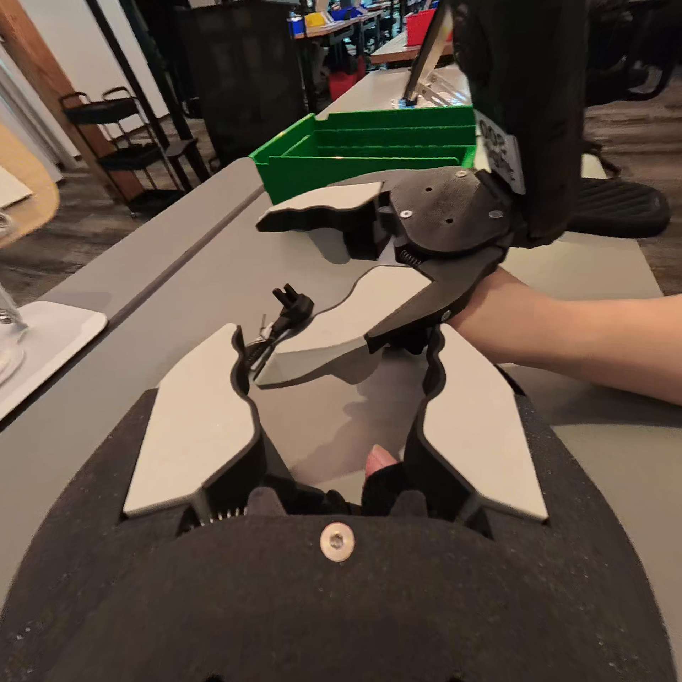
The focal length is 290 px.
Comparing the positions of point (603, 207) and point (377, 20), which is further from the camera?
point (377, 20)

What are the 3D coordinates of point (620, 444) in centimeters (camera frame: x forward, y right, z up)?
(20.7, 20.2, -7.5)

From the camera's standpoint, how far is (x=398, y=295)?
0.423ft

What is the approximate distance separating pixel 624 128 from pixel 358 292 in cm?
350.4

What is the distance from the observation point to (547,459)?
2.68 inches

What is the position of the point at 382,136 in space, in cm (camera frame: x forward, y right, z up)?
(49.9, 7.2, 35.7)

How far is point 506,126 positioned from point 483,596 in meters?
0.142

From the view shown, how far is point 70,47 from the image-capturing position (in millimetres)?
3359

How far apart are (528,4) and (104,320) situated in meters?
0.452

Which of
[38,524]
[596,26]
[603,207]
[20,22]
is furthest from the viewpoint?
[20,22]

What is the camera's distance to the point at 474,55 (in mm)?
100

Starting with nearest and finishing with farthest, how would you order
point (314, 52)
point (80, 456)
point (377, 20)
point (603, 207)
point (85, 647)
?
1. point (85, 647)
2. point (80, 456)
3. point (603, 207)
4. point (314, 52)
5. point (377, 20)

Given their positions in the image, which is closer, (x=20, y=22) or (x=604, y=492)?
(x=604, y=492)

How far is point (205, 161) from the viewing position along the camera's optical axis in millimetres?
2994

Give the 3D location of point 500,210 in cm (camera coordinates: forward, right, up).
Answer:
(13.7, 7.6, 6.2)

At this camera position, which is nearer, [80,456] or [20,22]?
[80,456]

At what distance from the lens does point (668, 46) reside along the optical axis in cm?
131.8

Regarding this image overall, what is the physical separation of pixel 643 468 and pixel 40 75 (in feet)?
10.822

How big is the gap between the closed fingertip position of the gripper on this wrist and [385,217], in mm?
70

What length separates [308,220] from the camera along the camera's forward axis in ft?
0.634

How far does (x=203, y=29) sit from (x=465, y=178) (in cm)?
165.5

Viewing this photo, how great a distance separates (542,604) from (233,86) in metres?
1.752

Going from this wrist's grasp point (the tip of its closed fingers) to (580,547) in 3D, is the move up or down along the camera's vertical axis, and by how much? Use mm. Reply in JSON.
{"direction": "down", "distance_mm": 47}

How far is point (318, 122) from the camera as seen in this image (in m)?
0.523

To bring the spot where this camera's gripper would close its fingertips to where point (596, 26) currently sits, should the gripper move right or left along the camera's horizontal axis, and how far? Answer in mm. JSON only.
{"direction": "right", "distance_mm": 1116}

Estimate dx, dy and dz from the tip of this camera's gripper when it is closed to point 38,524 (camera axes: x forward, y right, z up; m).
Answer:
(0.072, -0.228, -0.147)

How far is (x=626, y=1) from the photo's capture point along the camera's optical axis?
3.845ft
